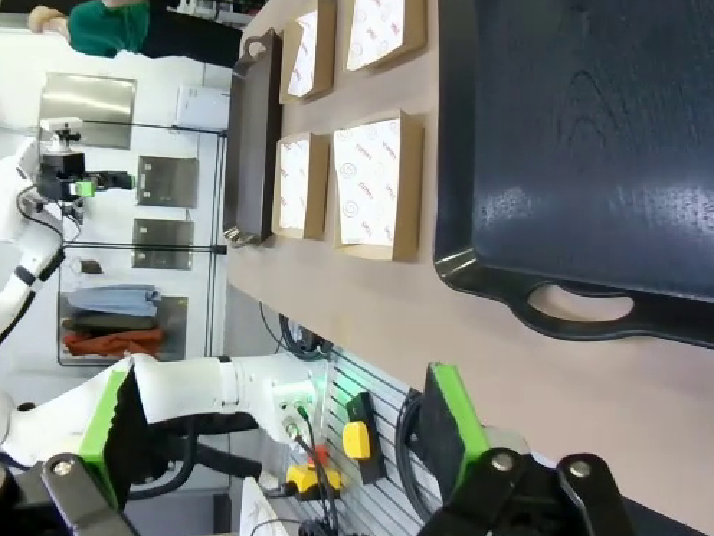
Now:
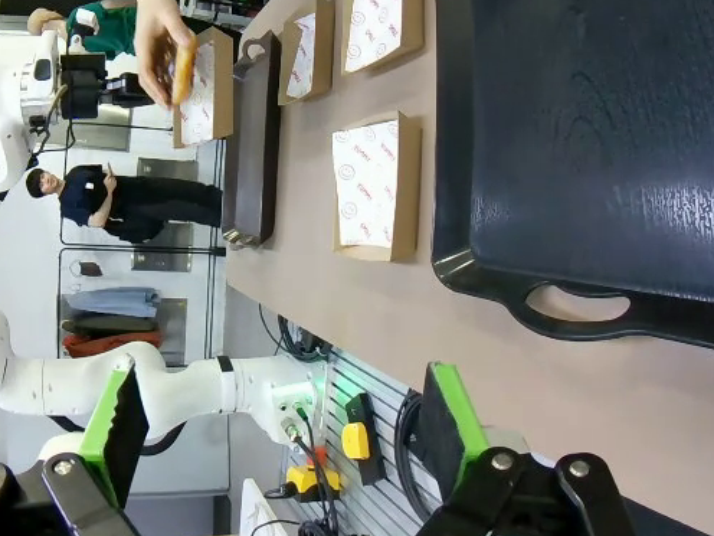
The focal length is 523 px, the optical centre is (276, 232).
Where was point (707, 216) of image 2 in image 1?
[710, 216]
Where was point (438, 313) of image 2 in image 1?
[439, 312]
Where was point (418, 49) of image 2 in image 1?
[420, 47]
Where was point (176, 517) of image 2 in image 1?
[176, 516]
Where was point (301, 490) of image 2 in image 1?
[302, 489]
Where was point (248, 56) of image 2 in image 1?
[249, 54]
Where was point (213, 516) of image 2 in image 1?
[214, 515]
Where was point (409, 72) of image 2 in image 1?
[411, 70]
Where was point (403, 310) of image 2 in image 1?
[405, 309]
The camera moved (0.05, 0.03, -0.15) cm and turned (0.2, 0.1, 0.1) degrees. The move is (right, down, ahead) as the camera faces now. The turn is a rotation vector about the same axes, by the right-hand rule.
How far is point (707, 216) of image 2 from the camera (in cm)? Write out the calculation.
Match in image 1: (710, 216)
Lens distortion: too large to triangulate
Depth ≈ 20.9 cm
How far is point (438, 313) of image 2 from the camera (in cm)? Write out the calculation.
Match in image 1: (439, 312)
Lens distortion: too large to triangulate
Depth ≈ 44.3 cm
